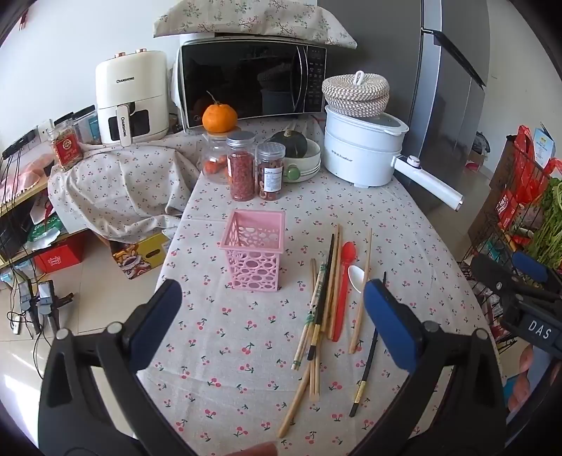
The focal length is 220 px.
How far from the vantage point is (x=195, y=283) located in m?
0.32

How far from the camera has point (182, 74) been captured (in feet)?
1.39

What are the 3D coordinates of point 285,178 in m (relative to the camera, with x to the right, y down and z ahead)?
(0.035, -0.106, 0.540)

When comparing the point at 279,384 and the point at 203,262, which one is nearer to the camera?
the point at 279,384

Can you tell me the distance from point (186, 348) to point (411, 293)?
36.7 centimetres

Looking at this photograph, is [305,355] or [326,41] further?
[326,41]

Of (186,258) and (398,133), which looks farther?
(398,133)

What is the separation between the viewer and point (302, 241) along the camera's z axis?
0.40 metres

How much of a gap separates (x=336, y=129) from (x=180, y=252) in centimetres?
44.9

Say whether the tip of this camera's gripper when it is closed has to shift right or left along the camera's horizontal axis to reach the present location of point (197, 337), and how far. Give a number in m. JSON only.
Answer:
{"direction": "left", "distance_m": 0.102}

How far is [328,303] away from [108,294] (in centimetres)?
75.4

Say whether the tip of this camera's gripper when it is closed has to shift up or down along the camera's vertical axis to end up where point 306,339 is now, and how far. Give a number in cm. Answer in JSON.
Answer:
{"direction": "down", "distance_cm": 12.5}

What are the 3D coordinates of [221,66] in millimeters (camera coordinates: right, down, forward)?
(-131, -407, 453)

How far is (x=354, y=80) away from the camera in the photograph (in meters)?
0.43

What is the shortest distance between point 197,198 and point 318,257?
1.004 feet

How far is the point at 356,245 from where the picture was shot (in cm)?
39.4

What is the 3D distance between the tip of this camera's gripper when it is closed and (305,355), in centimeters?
18.5

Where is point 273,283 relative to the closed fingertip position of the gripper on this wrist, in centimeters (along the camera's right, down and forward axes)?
(0.3, 5.7, 17.3)

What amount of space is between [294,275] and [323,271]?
0.160ft

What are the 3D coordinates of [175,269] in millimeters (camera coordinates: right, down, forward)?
(-165, 84, 339)

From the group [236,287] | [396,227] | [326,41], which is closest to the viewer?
[236,287]

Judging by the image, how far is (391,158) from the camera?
467 mm

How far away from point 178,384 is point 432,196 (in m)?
1.18

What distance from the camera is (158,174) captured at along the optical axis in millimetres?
560

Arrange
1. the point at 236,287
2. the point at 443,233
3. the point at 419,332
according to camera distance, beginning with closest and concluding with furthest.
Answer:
the point at 419,332, the point at 236,287, the point at 443,233

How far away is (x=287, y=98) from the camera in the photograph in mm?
604

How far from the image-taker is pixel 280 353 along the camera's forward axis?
0.801ft
